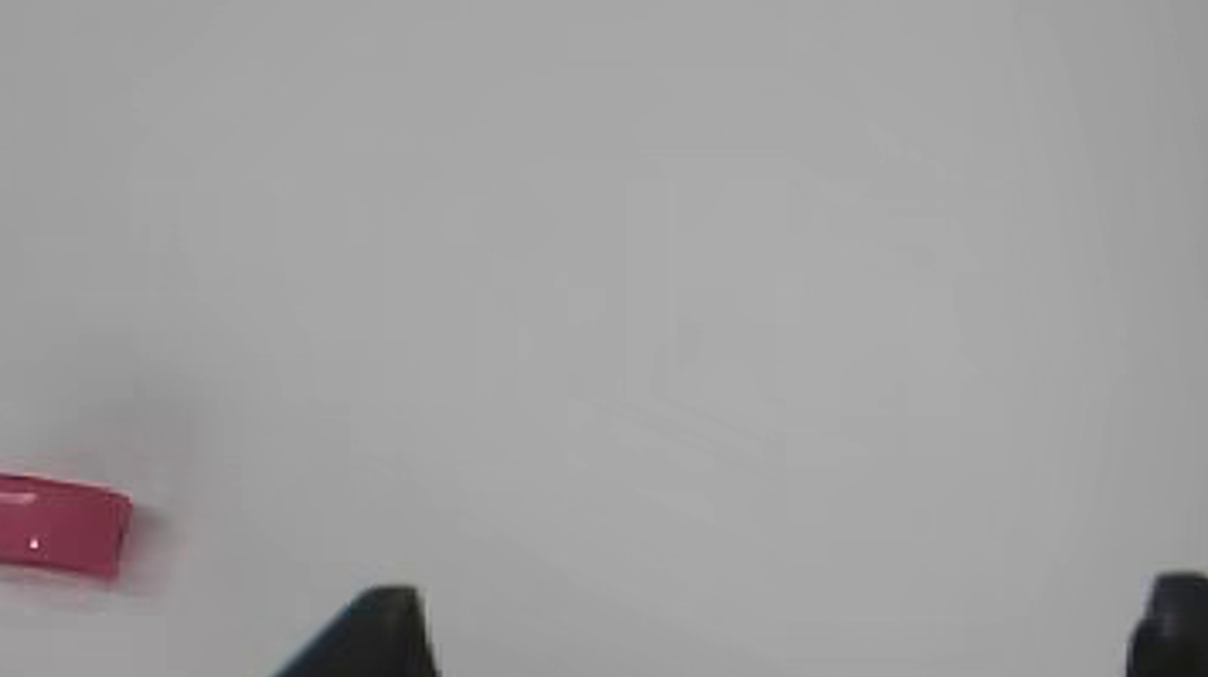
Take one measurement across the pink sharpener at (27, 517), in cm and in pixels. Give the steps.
Real size ≈ 1.9 cm
Opposite edges: (20, 567), (33, 476)
Apparent size = √((33 − 20)² + (567 − 476)²) = 92 px
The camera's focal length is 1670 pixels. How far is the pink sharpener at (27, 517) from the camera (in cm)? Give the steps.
Distance = focal length × real size / apparent size = 1670 × 1.9 / 92 = 34.5 cm
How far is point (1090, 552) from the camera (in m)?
0.425
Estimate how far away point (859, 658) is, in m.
0.408
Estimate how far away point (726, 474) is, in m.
0.415
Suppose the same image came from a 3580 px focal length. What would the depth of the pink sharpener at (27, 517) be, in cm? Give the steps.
Distance = focal length × real size / apparent size = 3580 × 1.9 / 92 = 73.9 cm
